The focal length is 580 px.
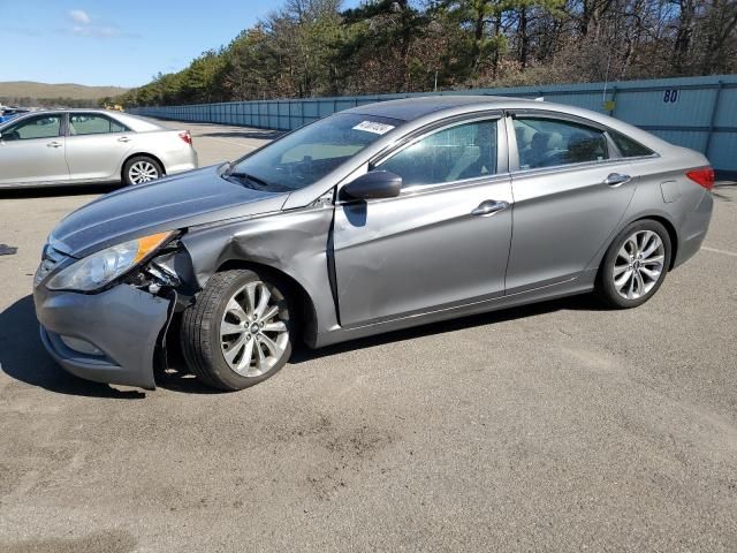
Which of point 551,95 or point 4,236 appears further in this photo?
point 551,95

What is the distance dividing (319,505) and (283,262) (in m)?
1.34

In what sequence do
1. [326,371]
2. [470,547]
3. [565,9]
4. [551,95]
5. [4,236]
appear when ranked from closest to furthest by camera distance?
[470,547] < [326,371] < [4,236] < [551,95] < [565,9]

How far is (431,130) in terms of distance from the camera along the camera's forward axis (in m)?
3.71

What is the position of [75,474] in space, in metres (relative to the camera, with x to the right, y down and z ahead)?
(-1.33, 0.90, 2.65)

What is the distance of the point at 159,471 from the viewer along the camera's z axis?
8.75 ft

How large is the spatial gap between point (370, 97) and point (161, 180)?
25.5 metres

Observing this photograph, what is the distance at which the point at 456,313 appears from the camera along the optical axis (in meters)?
3.84

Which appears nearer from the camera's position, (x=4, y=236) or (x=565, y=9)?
(x=4, y=236)

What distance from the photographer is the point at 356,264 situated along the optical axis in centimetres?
340

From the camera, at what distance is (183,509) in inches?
95.3

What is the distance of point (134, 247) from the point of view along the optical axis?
3107 millimetres

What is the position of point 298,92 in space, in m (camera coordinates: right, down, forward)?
(-6.78, -17.88, 56.88)

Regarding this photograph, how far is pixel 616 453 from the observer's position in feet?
9.11

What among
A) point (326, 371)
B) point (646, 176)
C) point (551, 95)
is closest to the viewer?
point (326, 371)

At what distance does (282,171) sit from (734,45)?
21.6 meters

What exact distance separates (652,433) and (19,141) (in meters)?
10.2

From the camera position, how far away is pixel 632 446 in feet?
9.28

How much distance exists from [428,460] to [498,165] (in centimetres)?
204

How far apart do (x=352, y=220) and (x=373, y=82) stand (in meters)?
40.3

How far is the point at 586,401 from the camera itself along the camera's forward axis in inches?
128

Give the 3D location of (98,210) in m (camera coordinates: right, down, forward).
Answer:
(-1.75, -0.43, 3.78)

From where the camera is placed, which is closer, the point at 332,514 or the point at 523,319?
the point at 332,514
